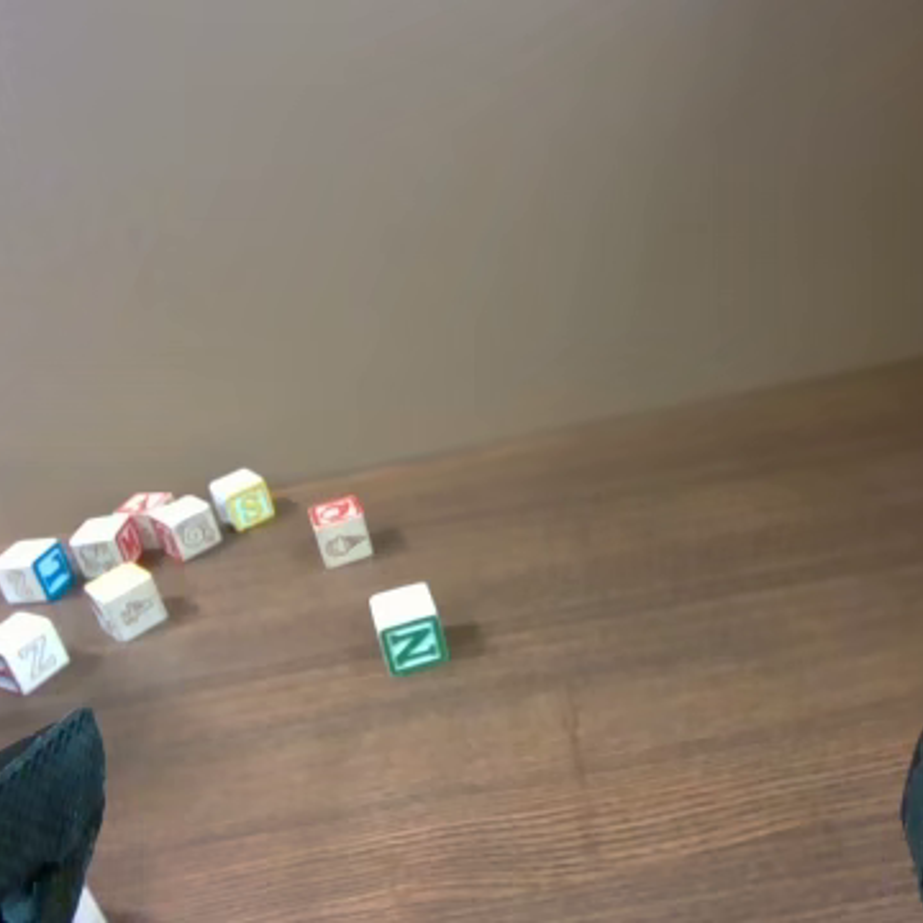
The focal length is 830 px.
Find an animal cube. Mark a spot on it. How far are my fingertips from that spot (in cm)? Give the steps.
Where the fingertips would meet: pixel (502, 765), depth ≈ 9.5 cm
Animal cube: pixel (19, 652), depth ≈ 43.4 cm
Forward = object depth − fingertip depth = 43.4 − 9.5 = 33.9 cm
Right of the fingertips ≈ -25.5 cm
Down from the fingertips ≈ 6.6 cm
Distance = √(forward² + right² + down²) = √(33.9² + (-25.5)² + 6.6²) = 42.9 cm
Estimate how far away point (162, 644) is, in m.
0.464
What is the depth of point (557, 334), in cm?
61.4
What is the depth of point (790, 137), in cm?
57.4
